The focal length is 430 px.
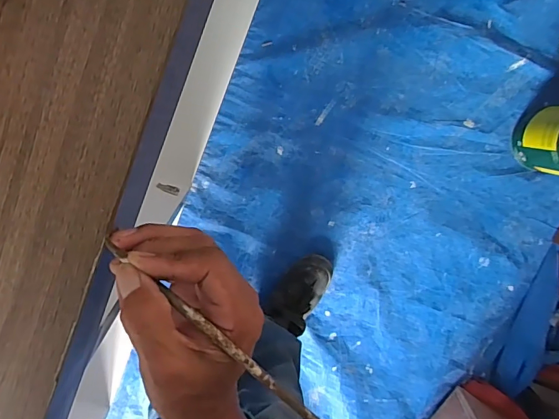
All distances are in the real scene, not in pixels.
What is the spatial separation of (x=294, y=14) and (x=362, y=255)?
0.61 m

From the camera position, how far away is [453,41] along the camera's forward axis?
99.0 centimetres

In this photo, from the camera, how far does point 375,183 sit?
41.98 inches

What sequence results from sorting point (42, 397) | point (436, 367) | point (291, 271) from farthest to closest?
point (436, 367) → point (291, 271) → point (42, 397)

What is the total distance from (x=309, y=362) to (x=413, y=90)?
29.40 inches

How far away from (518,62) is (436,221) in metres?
0.43

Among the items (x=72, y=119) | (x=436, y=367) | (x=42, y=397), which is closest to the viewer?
(x=72, y=119)

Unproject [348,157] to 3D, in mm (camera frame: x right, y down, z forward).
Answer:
(169, -129, 1047)

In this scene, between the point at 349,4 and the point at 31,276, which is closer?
the point at 31,276

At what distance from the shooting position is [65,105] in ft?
0.80

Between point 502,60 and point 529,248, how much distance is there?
48.9cm

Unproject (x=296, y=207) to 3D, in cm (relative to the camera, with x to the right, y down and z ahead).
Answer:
(4.2, -0.8, 105.4)

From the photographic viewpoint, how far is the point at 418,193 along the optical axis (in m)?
1.08

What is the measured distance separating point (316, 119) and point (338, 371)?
659 mm

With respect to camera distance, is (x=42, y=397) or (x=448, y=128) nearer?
(x=42, y=397)

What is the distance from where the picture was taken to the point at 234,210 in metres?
1.05

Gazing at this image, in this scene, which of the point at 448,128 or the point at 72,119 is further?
the point at 448,128

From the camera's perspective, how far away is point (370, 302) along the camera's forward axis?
1.14 metres

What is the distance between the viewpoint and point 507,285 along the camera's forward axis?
114.7cm

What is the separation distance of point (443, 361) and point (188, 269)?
112.3cm

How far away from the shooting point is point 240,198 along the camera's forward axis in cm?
104.7

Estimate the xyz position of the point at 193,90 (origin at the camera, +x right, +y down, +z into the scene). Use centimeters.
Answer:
(-18.6, -25.9, 90.3)

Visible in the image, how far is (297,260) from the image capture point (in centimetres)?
108.7
